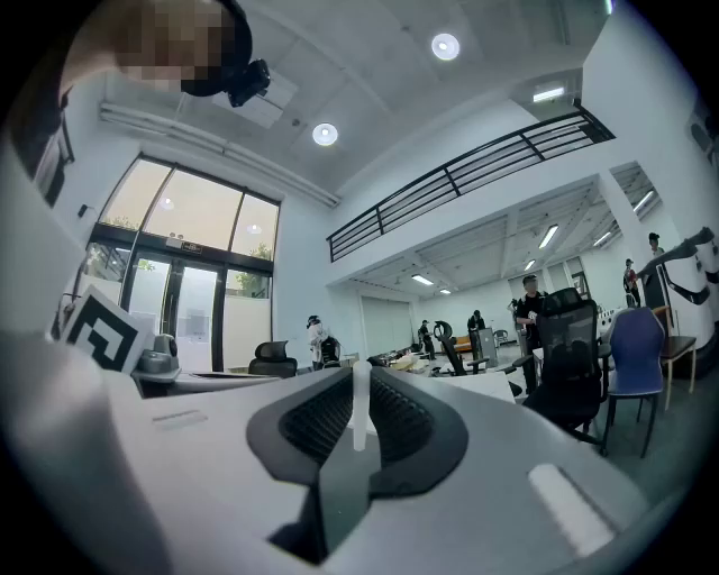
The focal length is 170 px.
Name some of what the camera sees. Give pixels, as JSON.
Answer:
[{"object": "straw", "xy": [360, 410]}]

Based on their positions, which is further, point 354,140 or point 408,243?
point 354,140

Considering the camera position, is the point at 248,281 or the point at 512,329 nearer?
the point at 248,281

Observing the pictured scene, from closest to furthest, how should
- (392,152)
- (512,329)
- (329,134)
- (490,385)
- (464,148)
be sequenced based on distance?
1. (490,385)
2. (464,148)
3. (329,134)
4. (392,152)
5. (512,329)

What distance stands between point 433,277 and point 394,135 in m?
3.83

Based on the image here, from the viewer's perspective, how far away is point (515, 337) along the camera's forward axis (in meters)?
4.38

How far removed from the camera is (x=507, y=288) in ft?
15.69

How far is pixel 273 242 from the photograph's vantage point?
346.8 centimetres

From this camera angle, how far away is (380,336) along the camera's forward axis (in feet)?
16.41

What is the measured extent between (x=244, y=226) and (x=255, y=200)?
0.80 meters

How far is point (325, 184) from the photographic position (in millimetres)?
4246

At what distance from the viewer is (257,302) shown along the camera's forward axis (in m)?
2.96

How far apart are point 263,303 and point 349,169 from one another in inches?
148.53

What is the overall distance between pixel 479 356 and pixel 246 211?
6.55m

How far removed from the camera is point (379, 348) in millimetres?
4794

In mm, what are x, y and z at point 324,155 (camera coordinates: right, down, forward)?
(-927, -3251, 3576)

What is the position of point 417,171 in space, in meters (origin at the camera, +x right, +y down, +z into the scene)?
(1.096, -2.237, 2.859)

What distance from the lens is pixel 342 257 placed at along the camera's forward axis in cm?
357.5
